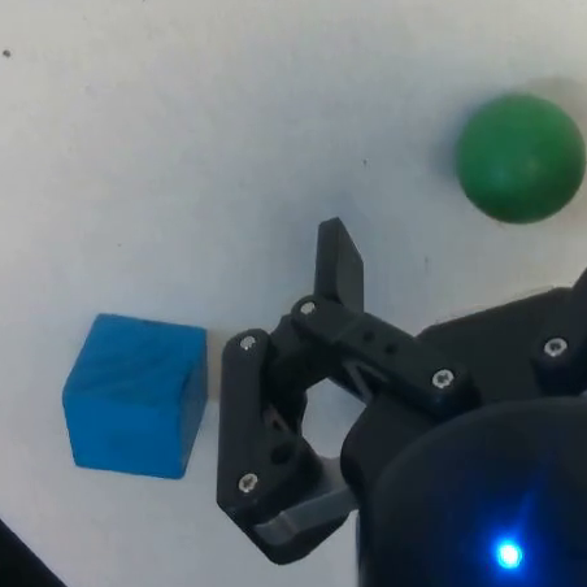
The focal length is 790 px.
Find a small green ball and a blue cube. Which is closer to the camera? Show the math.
Small green ball: pixel (521, 153), depth ≈ 24.8 cm
Blue cube: pixel (135, 390), depth ≈ 33.3 cm
Depths: 24.8 < 33.3
Closer: small green ball
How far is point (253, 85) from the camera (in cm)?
28.2
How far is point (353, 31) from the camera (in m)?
0.27
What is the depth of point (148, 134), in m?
0.30
